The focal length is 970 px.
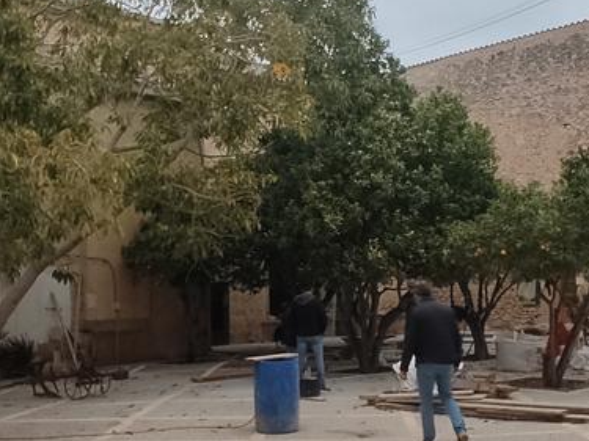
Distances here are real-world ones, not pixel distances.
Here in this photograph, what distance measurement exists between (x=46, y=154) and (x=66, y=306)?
9482 millimetres

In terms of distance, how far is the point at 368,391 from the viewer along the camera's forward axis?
43.9ft

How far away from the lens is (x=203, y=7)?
12530 millimetres

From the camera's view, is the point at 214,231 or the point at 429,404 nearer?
the point at 429,404

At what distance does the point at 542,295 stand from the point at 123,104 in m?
8.85

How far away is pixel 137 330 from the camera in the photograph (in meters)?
19.4

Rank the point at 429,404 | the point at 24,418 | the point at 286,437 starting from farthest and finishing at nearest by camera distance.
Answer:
the point at 24,418, the point at 286,437, the point at 429,404

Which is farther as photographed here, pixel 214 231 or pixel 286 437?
pixel 214 231

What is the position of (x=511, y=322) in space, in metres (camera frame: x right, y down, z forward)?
(5.99, 2.82, 26.25)

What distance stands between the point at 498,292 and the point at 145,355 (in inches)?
294

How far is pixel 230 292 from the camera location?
2258 cm

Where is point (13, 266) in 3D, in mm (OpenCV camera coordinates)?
(-3115, 513, 10947)

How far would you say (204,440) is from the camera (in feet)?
30.8

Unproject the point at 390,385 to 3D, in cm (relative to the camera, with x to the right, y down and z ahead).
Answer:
(144, 245, 1425)

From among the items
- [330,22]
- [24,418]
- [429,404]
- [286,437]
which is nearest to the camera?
[429,404]

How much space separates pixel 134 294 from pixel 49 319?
187 cm

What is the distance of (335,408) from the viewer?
38.0 feet

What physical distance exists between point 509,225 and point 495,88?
1530 centimetres

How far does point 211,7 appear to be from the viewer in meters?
12.5

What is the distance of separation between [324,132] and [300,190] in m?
1.05

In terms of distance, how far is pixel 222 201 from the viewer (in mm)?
12280

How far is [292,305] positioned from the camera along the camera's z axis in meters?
13.6

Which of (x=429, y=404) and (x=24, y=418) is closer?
(x=429, y=404)
